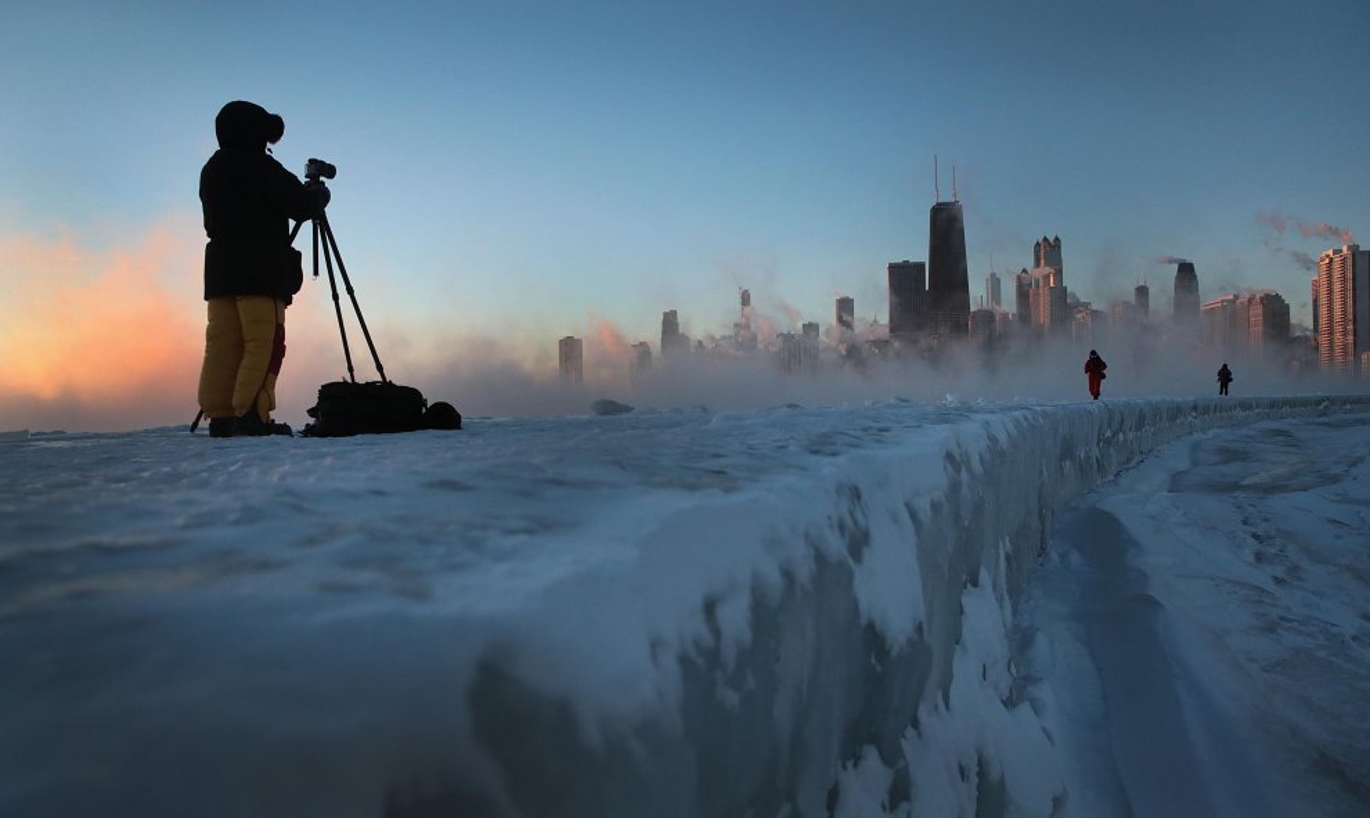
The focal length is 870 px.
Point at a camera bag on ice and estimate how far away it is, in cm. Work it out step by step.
Position in the image: (375, 410)
Opposite edges: (307, 410), (460, 415)
Size in the image = sqrt((460 - 307)**2 + (415 - 410)**2) = 153 px
Real size ~ 76.5 cm
Depth = focal length * real size / size in the image = 870 * 76.5 / 153 = 435.0 cm
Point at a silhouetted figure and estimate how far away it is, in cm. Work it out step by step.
Position in the image: (249, 270)
Opposite edges: (241, 433), (255, 107)
Size in the image = sqrt((255 - 241)**2 + (433 - 107)**2) = 326 px
Real size ~ 179.7 cm
Depth = focal length * real size / size in the image = 870 * 179.7 / 326 = 479.6 cm
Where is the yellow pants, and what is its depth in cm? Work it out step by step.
Position in the image: (242, 356)
Opposite edges: (230, 417), (253, 295)
Size in the image = sqrt((253 - 230)**2 + (417 - 295)**2) = 124 px
Real size ~ 68.3 cm
Depth = focal length * real size / size in the image = 870 * 68.3 / 124 = 479.2 cm
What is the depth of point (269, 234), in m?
4.812
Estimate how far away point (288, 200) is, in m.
4.863
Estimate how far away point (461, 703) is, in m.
1.250
